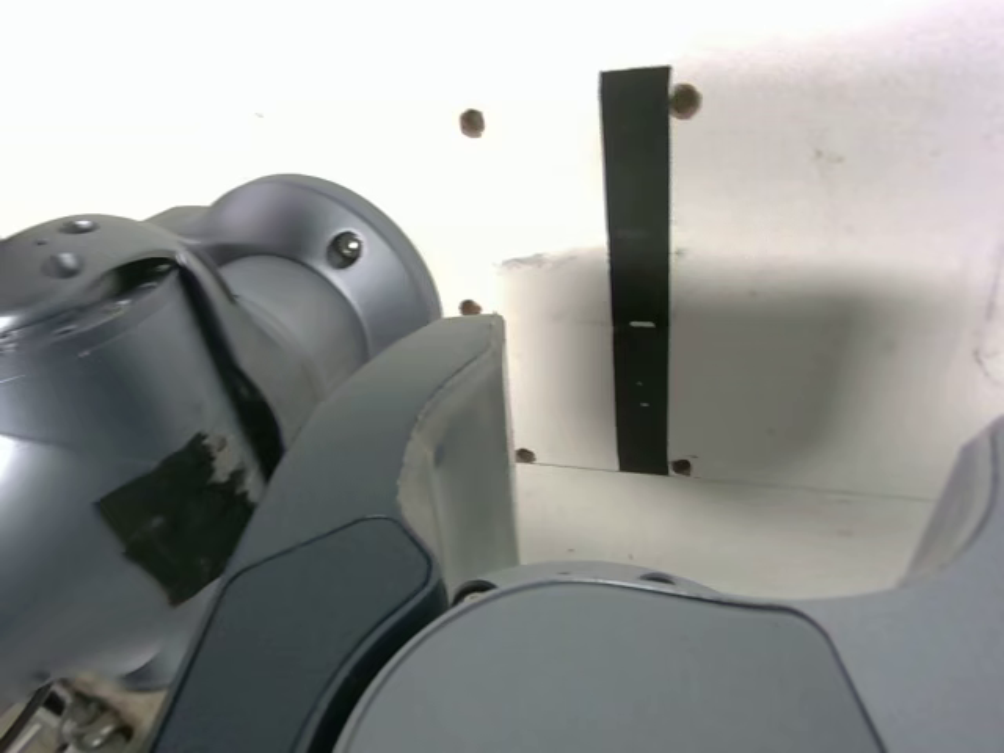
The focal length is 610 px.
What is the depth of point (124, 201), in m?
0.248
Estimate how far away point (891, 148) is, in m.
0.165
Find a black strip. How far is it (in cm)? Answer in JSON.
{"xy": [632, 94], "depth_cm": 17.6}
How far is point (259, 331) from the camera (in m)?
0.178
